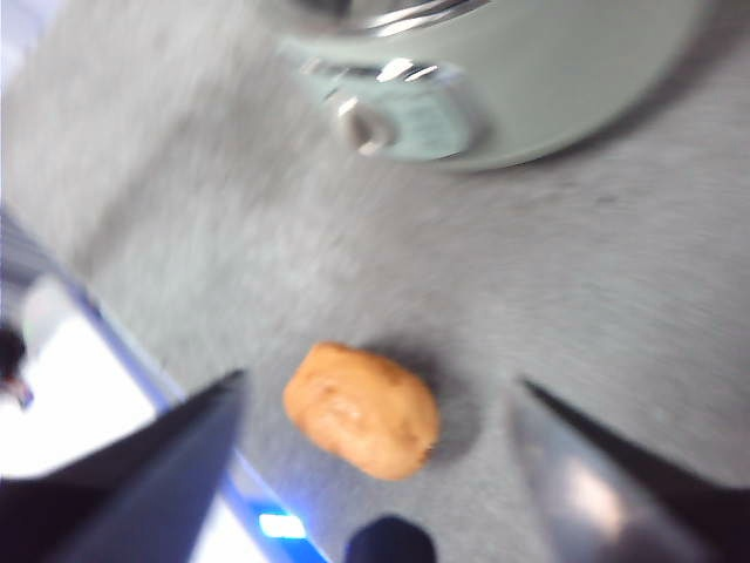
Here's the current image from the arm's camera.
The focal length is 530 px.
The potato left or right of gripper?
Left

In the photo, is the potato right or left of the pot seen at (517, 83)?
Left

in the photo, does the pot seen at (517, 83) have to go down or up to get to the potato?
Down

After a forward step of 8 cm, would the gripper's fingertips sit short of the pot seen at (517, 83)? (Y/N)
Y

